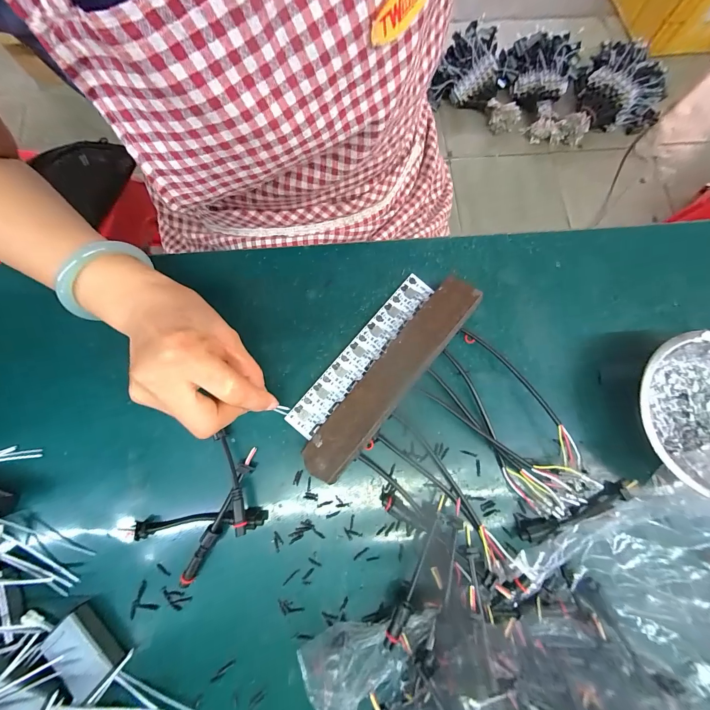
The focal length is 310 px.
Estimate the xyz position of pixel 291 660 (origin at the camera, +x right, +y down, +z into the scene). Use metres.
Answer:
(-0.047, 0.227, 0.229)

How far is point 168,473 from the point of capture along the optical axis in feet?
0.833

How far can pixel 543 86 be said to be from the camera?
1.154 meters

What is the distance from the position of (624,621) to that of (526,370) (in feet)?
0.639

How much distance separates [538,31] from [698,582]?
65.60 inches

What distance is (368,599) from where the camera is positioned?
0.785ft

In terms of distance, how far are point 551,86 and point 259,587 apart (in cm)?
171.2

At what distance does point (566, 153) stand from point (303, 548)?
1578 mm

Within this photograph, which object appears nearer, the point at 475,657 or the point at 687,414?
the point at 475,657

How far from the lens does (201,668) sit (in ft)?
0.745

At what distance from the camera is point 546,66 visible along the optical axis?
1.136 metres

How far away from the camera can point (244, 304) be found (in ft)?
0.931

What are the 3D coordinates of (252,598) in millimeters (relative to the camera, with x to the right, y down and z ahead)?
(-80, 189, 239)

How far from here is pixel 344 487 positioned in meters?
0.256

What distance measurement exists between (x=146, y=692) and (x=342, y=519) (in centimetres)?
17.6

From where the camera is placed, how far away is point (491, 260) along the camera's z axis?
30.3 cm

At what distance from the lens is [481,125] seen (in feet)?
3.982

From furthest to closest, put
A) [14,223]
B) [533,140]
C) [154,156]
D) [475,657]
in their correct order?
[533,140] → [14,223] → [475,657] → [154,156]

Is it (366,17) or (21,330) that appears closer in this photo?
(366,17)

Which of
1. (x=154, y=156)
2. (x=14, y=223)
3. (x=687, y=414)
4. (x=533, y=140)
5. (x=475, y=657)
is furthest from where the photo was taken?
(x=533, y=140)

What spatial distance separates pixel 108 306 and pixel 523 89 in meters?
1.575

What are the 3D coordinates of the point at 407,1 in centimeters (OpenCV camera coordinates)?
(2.6, -17.8, 15.5)

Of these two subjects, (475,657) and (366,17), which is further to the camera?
(475,657)
